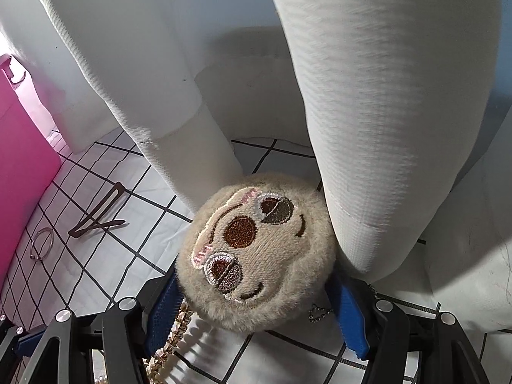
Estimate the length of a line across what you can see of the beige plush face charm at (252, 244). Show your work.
True size ≈ 6.3 cm
Endpoints: (225, 186), (288, 320)
Size in the image = √((288 - 225)² + (320 - 186)²) = 148 px
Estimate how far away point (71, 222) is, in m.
0.182
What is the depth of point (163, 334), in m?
0.074
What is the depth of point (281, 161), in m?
0.167
